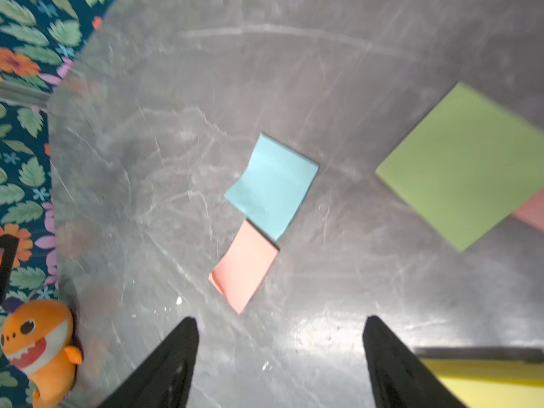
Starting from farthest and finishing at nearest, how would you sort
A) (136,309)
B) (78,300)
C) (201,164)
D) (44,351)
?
(78,300)
(44,351)
(136,309)
(201,164)

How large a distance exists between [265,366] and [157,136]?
32.5cm

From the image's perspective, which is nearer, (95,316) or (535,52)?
(535,52)

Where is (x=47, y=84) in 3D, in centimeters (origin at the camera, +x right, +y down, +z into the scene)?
(-61.9, -30.7, 62.6)

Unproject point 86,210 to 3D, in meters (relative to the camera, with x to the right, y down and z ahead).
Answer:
(-0.407, 0.013, 0.502)

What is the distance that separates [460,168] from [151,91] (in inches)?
16.05

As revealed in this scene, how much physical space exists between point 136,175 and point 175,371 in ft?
1.237

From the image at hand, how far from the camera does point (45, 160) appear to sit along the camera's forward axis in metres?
0.659

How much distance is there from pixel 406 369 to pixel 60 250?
31.10 inches

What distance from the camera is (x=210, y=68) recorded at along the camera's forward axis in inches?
11.29

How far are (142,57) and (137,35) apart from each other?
44mm

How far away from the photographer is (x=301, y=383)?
220 mm

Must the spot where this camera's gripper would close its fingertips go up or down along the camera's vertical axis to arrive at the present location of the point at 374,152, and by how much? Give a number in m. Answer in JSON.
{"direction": "up", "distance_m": 0.088}

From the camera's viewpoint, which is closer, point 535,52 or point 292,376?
point 535,52

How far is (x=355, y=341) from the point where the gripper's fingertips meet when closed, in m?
0.132

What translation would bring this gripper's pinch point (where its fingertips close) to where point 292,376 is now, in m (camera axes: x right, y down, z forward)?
(0.019, 0.107, 0.128)

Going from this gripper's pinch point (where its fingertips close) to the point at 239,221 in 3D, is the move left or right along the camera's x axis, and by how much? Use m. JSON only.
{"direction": "left", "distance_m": 0.037}

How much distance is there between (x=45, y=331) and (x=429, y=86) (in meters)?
0.713

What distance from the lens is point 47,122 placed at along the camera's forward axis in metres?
0.678

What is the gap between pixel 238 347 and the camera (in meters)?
0.262

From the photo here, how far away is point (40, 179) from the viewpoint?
0.643 meters

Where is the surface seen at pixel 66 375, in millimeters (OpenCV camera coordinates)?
(-435, 338, 492)

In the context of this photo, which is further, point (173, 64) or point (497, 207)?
point (173, 64)

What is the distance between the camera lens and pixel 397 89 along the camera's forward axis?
174mm

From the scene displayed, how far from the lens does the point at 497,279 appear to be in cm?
14.4

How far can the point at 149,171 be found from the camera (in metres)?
0.363

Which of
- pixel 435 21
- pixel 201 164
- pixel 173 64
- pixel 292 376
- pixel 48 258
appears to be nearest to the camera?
pixel 435 21
